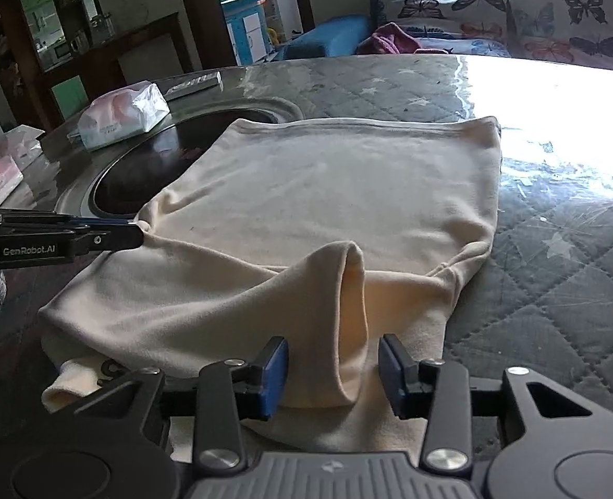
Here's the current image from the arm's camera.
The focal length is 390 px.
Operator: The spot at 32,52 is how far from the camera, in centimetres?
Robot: 314.3cm
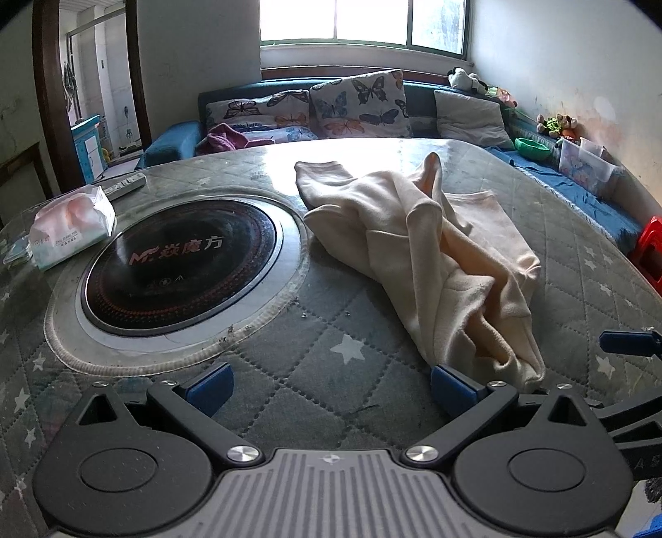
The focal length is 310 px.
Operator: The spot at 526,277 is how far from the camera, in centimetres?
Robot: 24.4cm
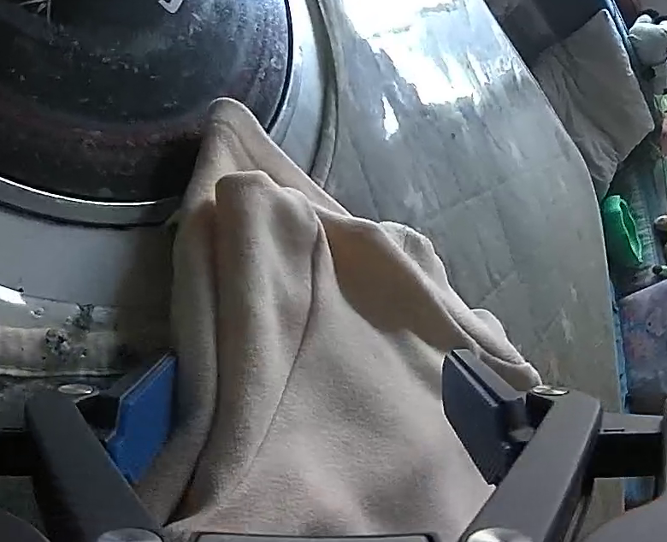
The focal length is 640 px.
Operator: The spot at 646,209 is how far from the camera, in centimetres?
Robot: 232.3cm
